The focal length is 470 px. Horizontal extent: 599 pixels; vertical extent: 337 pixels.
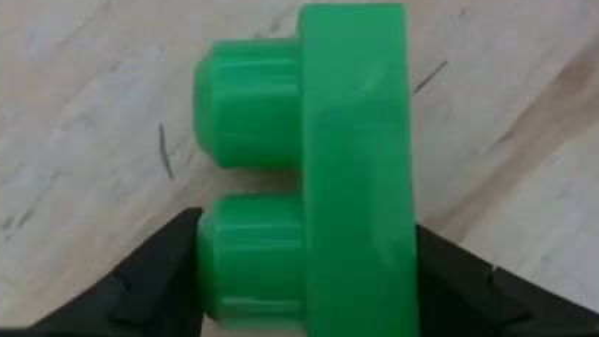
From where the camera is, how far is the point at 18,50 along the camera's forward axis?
11.0cm

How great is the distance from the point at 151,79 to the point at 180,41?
12 mm

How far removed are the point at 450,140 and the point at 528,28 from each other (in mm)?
35

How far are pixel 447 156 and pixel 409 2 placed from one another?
1.58 inches

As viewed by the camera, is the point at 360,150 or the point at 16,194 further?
the point at 16,194

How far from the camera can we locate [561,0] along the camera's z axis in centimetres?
12.6

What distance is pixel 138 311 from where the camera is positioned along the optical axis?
0.200 ft

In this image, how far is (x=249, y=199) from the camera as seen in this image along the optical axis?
3.69 inches

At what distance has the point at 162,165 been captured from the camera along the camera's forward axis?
0.371 feet

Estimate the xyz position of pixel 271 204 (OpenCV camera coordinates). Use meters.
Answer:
(-0.006, 0.007, 0.092)

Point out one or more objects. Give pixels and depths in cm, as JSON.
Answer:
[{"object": "green brick", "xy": [332, 172], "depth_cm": 8.6}]

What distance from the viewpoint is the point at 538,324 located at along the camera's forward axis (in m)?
0.062

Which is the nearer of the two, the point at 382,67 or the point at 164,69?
the point at 382,67

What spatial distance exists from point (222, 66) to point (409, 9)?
0.056 metres

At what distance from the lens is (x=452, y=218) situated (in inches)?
4.75

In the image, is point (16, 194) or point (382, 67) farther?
point (16, 194)

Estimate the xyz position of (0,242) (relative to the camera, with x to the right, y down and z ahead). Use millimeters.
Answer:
(-73, 18, 108)

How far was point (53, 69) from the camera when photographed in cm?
11.1
